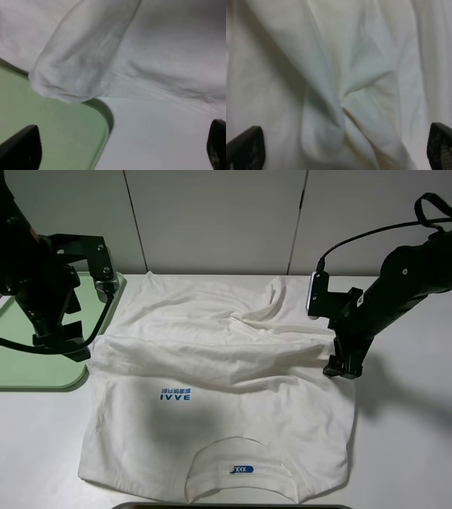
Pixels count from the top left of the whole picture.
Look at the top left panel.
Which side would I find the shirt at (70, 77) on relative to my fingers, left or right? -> left
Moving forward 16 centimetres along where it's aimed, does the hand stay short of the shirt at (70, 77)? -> no
